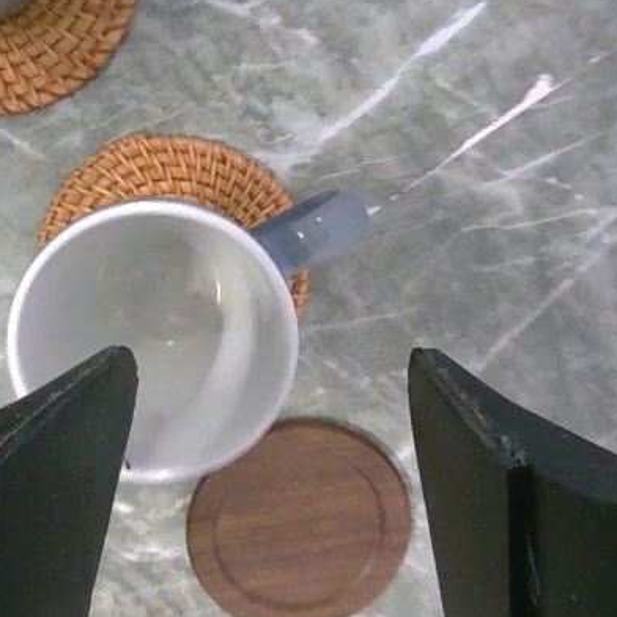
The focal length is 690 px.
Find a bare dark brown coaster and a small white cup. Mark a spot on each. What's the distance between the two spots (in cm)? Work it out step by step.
Bare dark brown coaster: at (299, 523), depth ~ 27.2 cm
Small white cup: at (151, 336), depth ~ 25.8 cm
Offset in the image plane ~ 9.4 cm
Depth offset = 27.2 - 25.8 = 1.4 cm
Distance = sqrt(offset in the image plane**2 + depth offset**2) = sqrt(9.4**2 + 1.4**2) = 9.5 cm
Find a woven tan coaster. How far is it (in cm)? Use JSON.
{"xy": [162, 164], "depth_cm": 24.5}
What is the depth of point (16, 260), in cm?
24.9
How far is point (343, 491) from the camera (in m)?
0.272
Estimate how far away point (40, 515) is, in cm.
9.6
